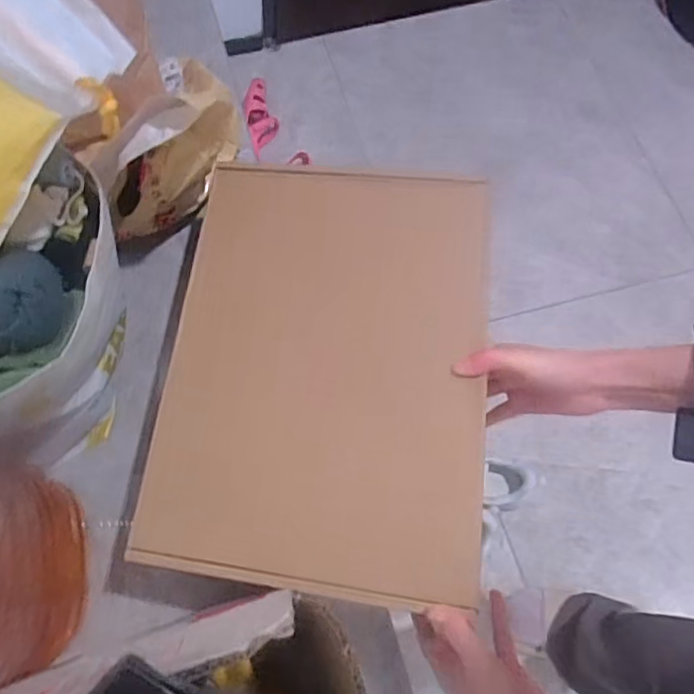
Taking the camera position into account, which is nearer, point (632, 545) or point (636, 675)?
point (636, 675)

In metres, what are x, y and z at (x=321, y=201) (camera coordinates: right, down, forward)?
(-0.027, -0.143, 0.571)

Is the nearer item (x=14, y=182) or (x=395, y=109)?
(x=14, y=182)

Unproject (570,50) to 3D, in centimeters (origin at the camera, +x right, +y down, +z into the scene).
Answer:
(53.7, -73.1, 149.1)

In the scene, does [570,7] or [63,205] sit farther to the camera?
[570,7]

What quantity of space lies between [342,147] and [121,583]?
42.73 inches

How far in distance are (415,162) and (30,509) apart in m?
1.21

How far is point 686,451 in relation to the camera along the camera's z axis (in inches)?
17.24

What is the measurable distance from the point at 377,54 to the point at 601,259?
2.298 ft

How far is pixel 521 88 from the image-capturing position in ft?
4.64

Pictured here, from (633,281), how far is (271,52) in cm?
92.7

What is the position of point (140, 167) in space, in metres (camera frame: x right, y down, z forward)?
(-0.199, -0.172, 0.540)

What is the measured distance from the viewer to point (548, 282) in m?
1.26

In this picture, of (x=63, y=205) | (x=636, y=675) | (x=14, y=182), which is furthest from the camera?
(x=636, y=675)

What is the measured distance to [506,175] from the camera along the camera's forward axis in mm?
1321

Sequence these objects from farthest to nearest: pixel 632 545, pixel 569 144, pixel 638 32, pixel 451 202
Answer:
1. pixel 638 32
2. pixel 569 144
3. pixel 632 545
4. pixel 451 202

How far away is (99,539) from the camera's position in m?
0.55

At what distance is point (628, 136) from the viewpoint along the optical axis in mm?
1397

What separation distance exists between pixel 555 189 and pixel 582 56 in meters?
0.40

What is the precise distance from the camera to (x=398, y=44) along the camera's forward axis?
1427mm

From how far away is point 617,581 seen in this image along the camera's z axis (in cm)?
108.1

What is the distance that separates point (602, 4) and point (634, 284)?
31.44 inches

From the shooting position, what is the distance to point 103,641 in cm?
50.8
